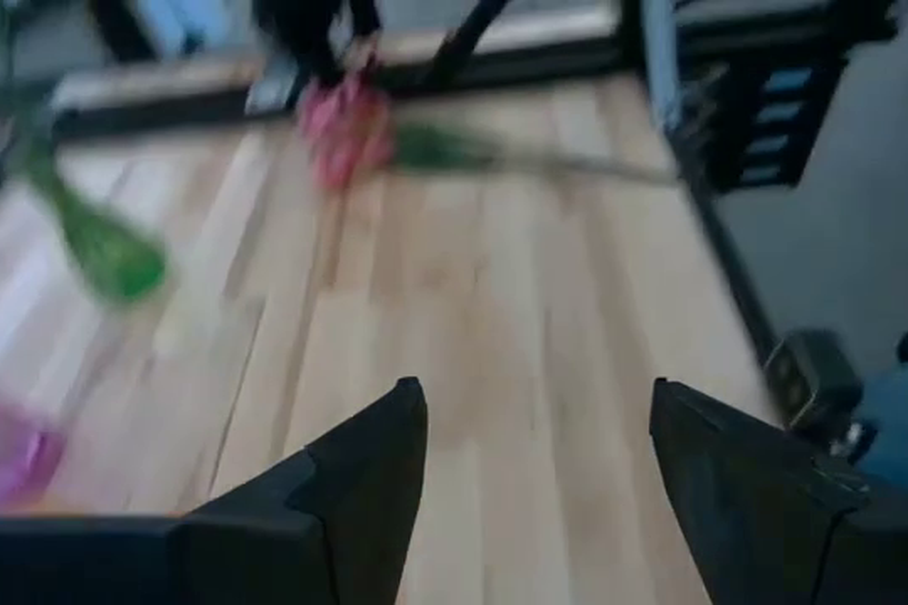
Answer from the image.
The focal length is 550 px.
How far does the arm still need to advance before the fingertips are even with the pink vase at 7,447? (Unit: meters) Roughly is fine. 0.20
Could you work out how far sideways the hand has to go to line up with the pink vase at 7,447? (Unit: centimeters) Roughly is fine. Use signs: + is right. -33
